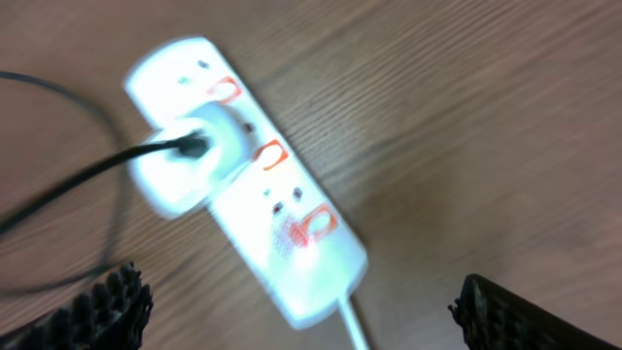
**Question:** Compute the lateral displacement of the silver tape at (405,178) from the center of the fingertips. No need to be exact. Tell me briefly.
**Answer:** This photo doesn't show any silver tape.

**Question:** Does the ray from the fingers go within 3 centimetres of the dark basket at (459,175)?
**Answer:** I'd need a view that shows the dark basket, and this one doesn't.

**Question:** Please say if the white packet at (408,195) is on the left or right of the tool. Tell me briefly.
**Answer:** There isn't a white packet in this view.

